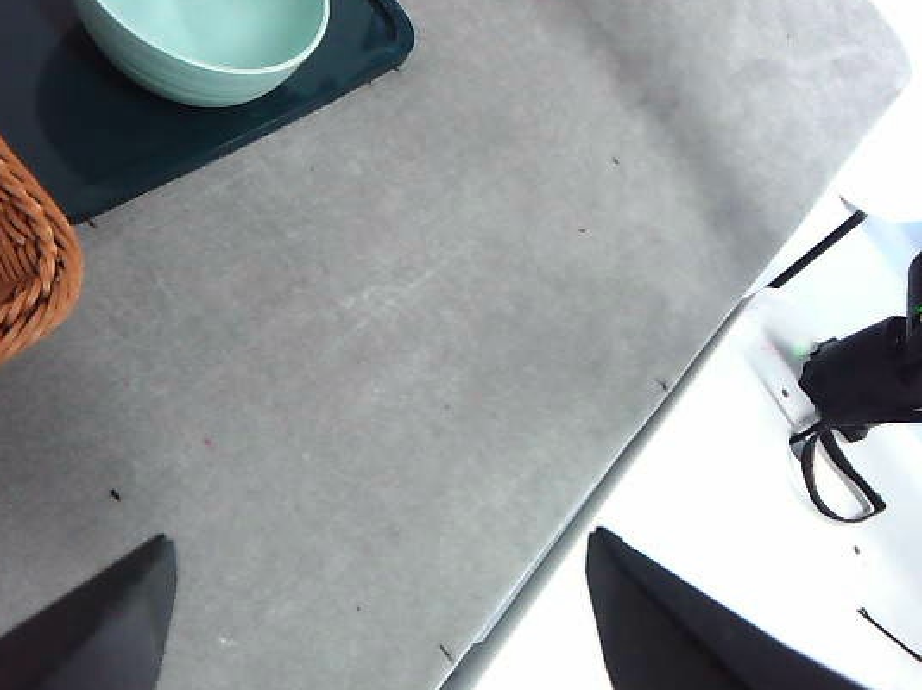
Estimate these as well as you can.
1. How far left or right, up or down, and forward or back must the fingertips move to reach the bowl @ [204, 26]?
A. 96mm right, 93mm up, 346mm forward
B. 96mm left, 93mm up, 346mm forward
C. 96mm left, 93mm down, 346mm forward
D. 96mm right, 93mm down, 346mm forward
B
2. Lateral shift needed to align the end effector with the dark tray @ [101, 140]?
A. 132mm left
B. 132mm right
A
3. By how much should the gripper move forward to bring its tips level with the dark tray @ [101, 140]?
A. 32mm
B. 66mm
C. 134mm
D. 272mm
D
4. From the hand camera, give the dark tray @ [101, 140]'s vertical offset from the gripper centerline.
A. 41mm up
B. 41mm down
A
